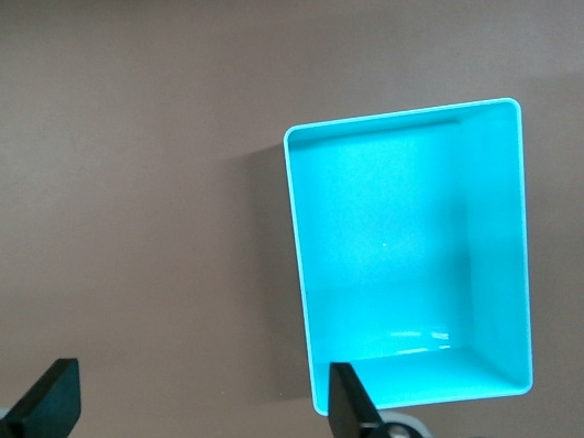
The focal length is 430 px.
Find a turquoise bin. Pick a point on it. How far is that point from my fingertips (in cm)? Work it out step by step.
Where the fingertips would meet: pixel (207, 371), depth ≈ 16.4 cm
Turquoise bin: pixel (407, 198), depth ≈ 54.4 cm
Forward = object depth - fingertip depth = 54.4 - 16.4 = 38.0 cm
Right of the fingertips ≈ 23.1 cm
Down from the fingertips ≈ -8.2 cm
Total distance = sqrt(forward^2 + right^2 + down^2) = sqrt(38.0^2 + 23.1^2 + (-8.2)^2) = 45.2 cm
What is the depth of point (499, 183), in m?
0.46
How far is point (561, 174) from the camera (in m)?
0.54
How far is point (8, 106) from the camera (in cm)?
54.5
